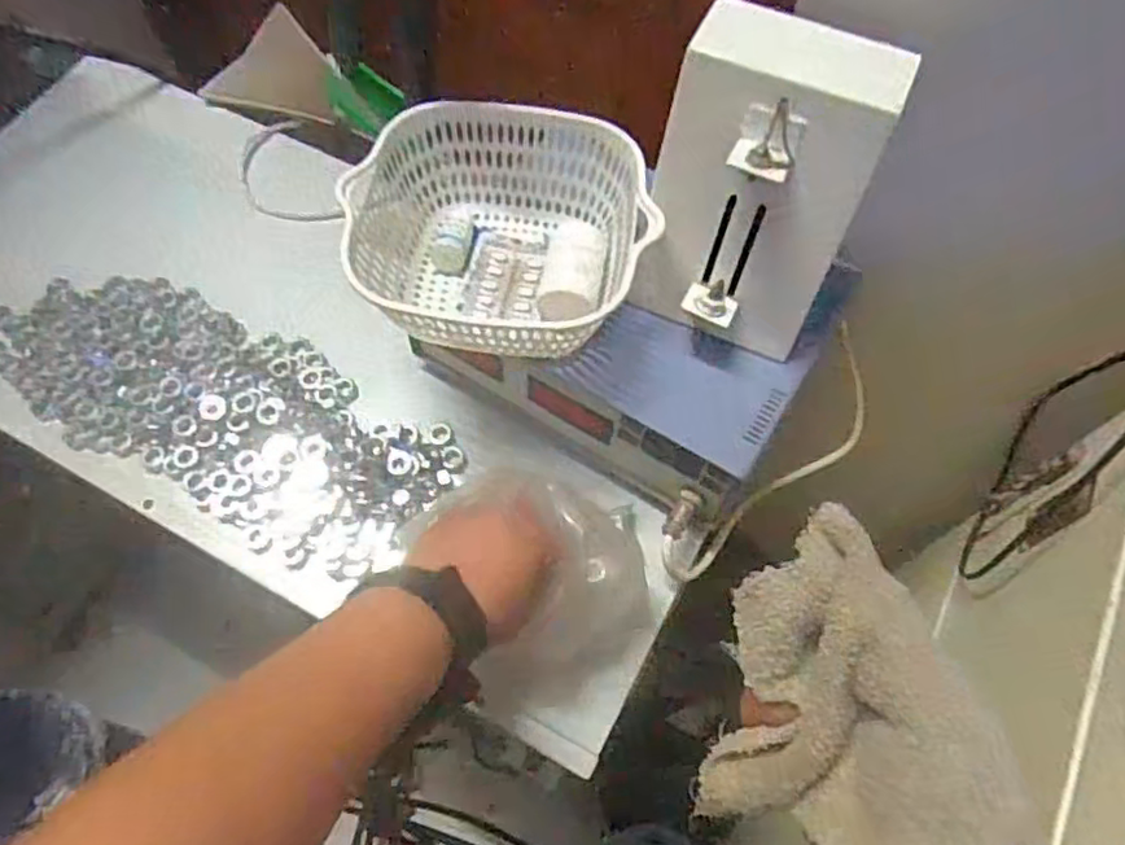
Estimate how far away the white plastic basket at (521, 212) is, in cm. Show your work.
Opposite edges: (342, 229), (665, 229)
Physical size ≈ 20.2 cm
Apparent size = 665 − 342 = 323 px
Focal length ≈ 780 px
Distance from the camera = focal length × physical size / apparent size = 780 × 20.2 / 323 = 48.8 cm
